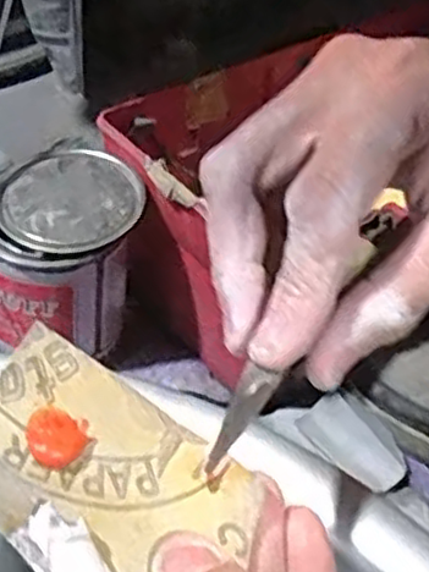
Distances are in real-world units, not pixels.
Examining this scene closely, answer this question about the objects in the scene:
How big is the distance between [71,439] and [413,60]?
0.141m

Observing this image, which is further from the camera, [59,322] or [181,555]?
[59,322]

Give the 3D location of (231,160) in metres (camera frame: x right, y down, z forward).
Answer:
(0.005, -0.038, 0.240)

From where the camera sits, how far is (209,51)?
636mm

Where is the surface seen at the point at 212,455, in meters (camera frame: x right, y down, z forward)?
(-0.001, 0.044, 0.219)

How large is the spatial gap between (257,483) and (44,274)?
31.6cm

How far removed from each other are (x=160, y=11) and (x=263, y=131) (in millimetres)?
367

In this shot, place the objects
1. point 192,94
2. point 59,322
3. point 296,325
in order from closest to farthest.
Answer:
point 296,325 → point 59,322 → point 192,94

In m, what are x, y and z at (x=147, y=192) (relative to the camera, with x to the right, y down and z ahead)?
(-0.045, -0.063, 0.535)

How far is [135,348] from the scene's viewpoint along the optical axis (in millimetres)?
627

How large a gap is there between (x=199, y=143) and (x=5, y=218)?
7.15 inches

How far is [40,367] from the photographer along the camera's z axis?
22.2 centimetres

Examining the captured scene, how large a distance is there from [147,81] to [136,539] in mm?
454

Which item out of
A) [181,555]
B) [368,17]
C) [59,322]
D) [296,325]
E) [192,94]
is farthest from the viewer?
[368,17]

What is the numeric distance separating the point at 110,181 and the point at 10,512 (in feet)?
1.223

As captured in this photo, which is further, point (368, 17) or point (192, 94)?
point (368, 17)

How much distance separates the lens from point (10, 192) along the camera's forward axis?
529 mm

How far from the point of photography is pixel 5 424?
21.2 centimetres

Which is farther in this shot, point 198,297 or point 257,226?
point 198,297

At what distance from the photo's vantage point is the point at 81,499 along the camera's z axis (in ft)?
0.691

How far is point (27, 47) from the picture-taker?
0.842m

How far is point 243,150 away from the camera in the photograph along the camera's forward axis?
9.45 inches

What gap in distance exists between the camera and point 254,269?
245mm
